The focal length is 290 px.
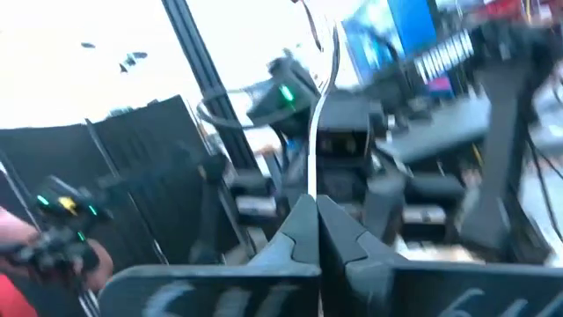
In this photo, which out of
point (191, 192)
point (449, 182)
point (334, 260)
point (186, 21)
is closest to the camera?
point (334, 260)

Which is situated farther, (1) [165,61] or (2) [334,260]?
(1) [165,61]

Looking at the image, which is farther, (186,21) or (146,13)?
(146,13)

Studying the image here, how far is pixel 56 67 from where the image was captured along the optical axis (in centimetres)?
205.1

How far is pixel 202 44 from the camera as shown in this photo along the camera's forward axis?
1.611 feet

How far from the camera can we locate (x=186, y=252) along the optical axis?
2.76m

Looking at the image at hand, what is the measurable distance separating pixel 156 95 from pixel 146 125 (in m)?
0.30

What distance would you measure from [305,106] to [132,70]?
2.59m

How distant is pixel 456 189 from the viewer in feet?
0.72

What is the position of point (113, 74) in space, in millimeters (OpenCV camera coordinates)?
(-1405, -699, 2301)

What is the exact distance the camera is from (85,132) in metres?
2.07

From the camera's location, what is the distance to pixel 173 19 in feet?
1.57

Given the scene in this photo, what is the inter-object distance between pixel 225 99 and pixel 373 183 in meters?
0.36

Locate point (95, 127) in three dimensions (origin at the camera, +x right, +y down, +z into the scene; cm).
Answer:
(-145.4, -25.2, 216.0)

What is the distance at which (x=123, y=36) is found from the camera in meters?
2.34

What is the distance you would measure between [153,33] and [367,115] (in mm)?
2783

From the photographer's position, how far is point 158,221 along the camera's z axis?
2.57m

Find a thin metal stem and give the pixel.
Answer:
[313, 140]
